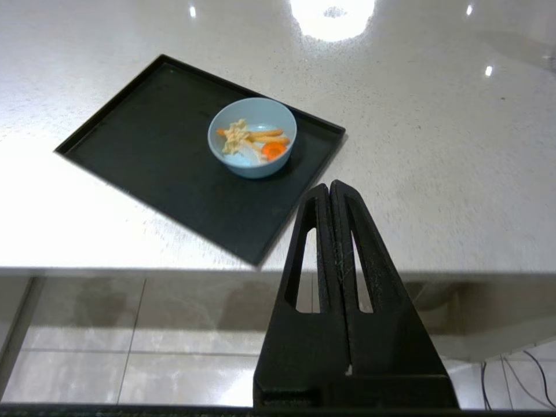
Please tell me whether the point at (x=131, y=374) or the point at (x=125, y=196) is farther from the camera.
The point at (x=131, y=374).

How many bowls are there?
One bowl

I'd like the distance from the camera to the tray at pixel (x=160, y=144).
55cm.

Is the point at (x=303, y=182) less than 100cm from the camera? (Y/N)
Y.

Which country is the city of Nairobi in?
Kenya

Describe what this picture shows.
A black gripper reaches over a pale, shiny countertop where a small light blue bowl with orange and pale yellow pieces in it sits on a dark tray.

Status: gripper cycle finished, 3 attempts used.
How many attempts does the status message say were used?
The status message says 3 attempts were used.

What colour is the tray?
Black

